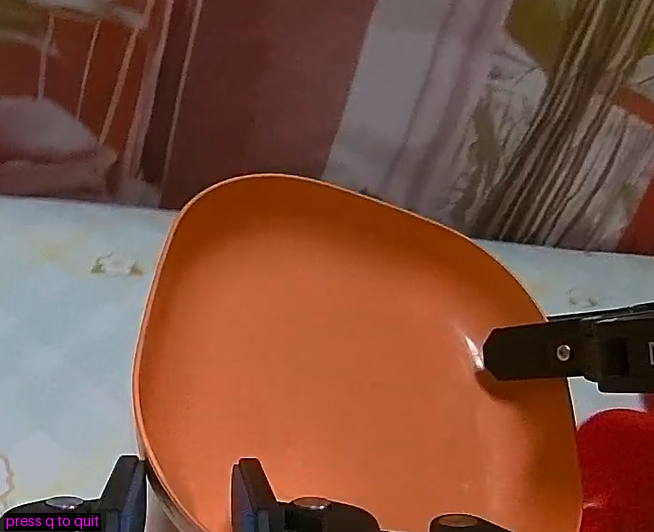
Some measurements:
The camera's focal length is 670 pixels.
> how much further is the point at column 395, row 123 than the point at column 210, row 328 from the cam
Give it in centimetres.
27.4
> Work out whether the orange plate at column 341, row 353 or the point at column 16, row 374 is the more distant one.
point at column 16, row 374
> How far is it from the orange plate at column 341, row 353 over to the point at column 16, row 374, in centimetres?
14.7
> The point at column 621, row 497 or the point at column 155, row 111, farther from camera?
point at column 155, row 111
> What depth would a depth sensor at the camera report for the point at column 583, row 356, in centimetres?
18.9
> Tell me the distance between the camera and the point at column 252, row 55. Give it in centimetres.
41.9
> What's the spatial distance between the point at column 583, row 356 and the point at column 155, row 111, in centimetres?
33.4
